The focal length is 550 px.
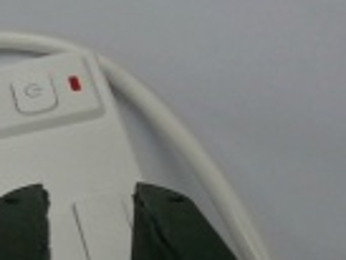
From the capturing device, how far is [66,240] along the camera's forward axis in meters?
0.146

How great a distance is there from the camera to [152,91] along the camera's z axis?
0.729 ft

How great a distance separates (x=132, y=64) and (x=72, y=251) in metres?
0.105

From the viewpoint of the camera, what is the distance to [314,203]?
0.197 m

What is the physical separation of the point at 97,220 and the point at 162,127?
0.052m

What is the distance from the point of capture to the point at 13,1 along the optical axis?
0.250 meters

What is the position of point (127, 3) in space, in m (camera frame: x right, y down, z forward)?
(-0.021, -0.056, 0.256)

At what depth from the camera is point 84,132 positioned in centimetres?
17.2

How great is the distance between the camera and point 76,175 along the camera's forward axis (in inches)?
6.35

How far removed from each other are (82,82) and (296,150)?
0.081m

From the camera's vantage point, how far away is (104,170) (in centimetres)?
16.4

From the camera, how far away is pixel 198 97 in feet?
0.733

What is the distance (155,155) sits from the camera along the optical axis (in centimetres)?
20.1

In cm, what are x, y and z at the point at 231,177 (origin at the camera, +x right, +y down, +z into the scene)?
(1.9, 1.7, 20.0)

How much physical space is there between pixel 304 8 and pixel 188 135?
106 millimetres

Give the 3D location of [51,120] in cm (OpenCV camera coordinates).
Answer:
(-3.8, -0.3, 17.2)

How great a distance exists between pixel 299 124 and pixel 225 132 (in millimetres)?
27
